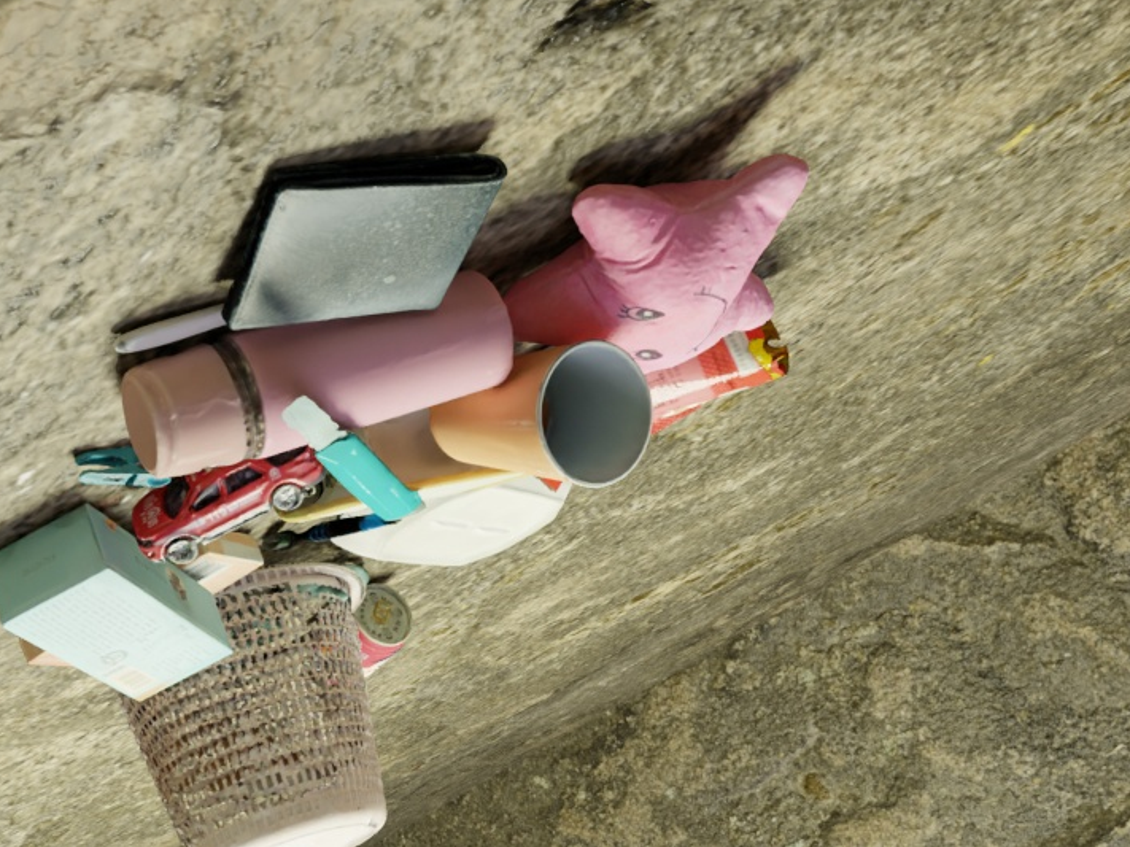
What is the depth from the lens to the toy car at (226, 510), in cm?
85.1
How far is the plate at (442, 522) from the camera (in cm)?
116.2
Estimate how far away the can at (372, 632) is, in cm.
131.2
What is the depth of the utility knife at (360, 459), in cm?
76.6
